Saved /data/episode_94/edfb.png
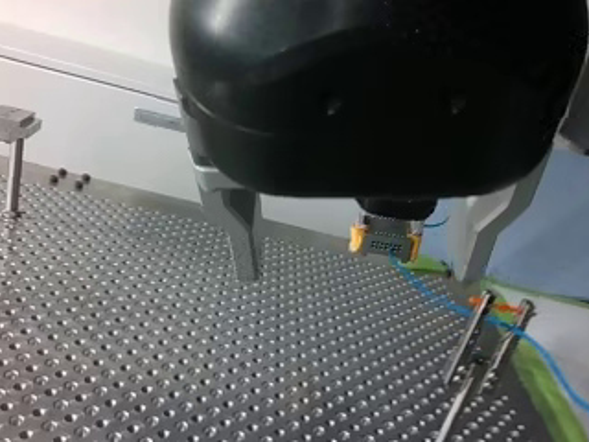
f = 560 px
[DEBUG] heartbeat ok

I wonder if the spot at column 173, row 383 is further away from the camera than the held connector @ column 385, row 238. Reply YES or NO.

NO

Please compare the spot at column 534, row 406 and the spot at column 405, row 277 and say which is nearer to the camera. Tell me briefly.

It looks like the spot at column 534, row 406 is nearer.

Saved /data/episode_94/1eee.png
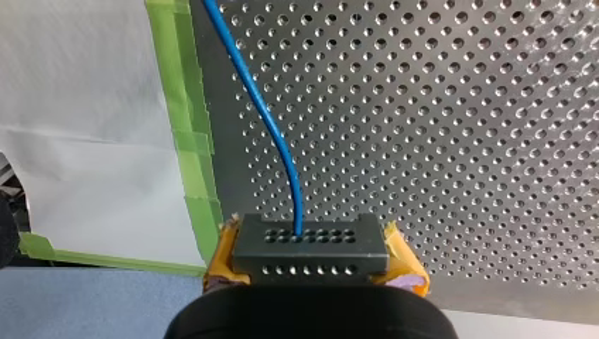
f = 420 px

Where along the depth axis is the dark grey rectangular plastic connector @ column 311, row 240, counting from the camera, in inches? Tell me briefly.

4.7 in from the camera.

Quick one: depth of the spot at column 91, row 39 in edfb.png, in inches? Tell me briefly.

That's 51.6 in.

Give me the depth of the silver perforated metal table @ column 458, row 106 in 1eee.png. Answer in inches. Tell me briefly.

I'd say 14.6 in.

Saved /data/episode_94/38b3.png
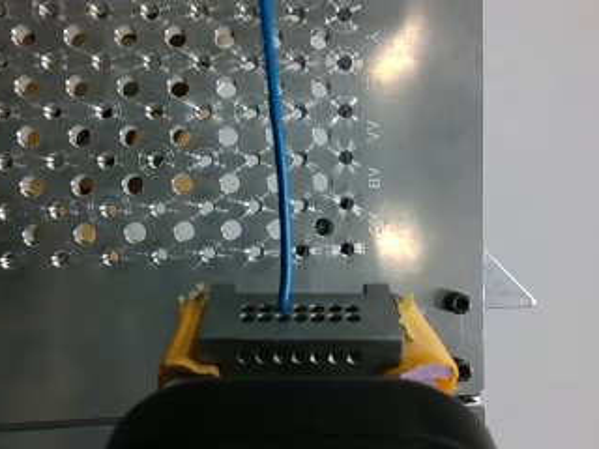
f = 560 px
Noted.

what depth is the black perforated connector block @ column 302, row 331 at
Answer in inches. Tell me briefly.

Roughly 4.4 in from the viewpoint.

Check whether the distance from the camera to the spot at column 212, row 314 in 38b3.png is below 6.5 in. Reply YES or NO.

YES

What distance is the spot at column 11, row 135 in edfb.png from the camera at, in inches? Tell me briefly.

20.5 in or so.

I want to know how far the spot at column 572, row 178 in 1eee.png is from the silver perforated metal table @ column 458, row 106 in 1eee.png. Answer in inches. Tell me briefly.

It's about 5.1 in.

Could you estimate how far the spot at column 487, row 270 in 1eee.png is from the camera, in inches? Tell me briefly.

Estimated at 18.9 in.

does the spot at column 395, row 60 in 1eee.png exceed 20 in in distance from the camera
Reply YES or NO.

NO

